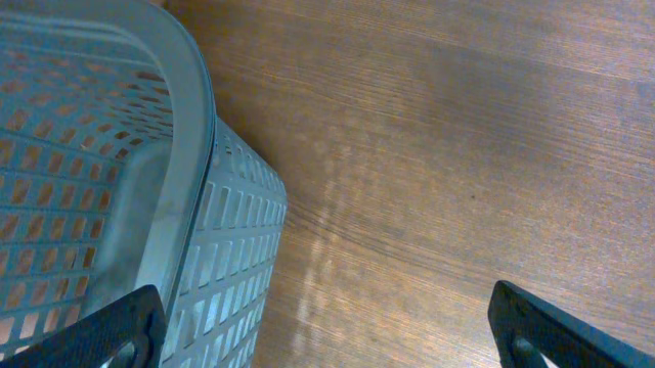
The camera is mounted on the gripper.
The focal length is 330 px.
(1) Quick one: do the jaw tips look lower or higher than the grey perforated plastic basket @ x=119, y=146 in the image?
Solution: Lower.
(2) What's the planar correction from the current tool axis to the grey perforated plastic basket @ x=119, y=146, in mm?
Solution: Left: 267mm, down: 69mm.
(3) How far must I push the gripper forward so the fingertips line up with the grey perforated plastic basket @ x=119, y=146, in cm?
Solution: Roughly 32.6cm.
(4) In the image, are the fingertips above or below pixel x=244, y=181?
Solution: Below.
